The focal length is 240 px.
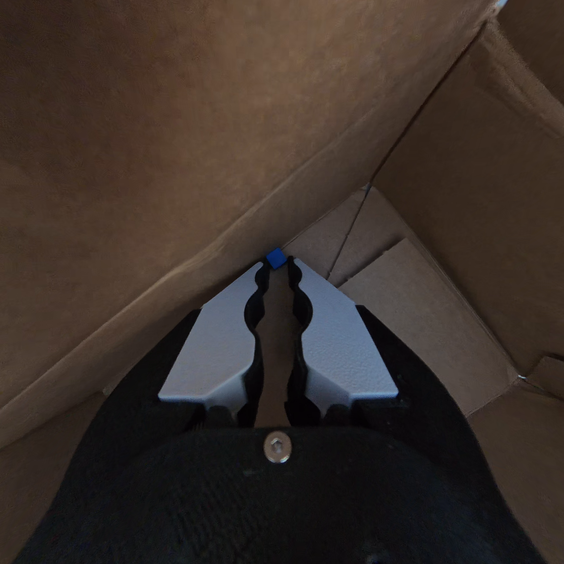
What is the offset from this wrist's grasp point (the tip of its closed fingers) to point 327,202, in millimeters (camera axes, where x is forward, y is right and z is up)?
(-17, 28, 32)

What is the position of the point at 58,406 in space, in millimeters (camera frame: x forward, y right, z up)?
(121, -114, -64)

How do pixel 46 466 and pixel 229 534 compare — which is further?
pixel 46 466

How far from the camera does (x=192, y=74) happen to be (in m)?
0.03

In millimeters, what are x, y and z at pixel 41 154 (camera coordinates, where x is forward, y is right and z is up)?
(31, -32, 17)

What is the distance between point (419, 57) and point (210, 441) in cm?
11.2

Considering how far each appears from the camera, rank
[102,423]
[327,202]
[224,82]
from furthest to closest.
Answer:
[327,202] → [102,423] → [224,82]

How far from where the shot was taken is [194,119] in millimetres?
41

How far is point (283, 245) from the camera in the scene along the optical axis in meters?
0.15

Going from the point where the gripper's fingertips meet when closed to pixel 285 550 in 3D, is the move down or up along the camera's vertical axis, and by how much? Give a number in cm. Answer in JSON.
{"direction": "down", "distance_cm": 5.6}

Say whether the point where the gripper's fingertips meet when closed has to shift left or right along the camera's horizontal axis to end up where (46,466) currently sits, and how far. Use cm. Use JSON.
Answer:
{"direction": "left", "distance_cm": 11.5}

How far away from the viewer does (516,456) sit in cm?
11.5

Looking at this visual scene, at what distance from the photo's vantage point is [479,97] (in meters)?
0.08

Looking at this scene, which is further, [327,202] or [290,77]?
[327,202]

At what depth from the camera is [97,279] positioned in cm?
6.1

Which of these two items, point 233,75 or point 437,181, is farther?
point 437,181

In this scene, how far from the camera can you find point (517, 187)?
8.6cm

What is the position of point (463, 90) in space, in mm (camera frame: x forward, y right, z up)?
(82, 63, 66)

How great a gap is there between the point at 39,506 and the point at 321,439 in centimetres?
14.7

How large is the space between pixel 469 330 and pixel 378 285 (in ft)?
0.20

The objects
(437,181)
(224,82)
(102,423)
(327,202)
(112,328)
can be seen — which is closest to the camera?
(224,82)

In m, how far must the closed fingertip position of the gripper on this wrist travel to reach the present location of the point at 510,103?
0.12

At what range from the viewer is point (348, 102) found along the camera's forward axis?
65 millimetres

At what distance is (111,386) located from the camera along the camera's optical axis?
0.15m

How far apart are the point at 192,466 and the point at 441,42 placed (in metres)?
0.12

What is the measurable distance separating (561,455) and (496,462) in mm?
25
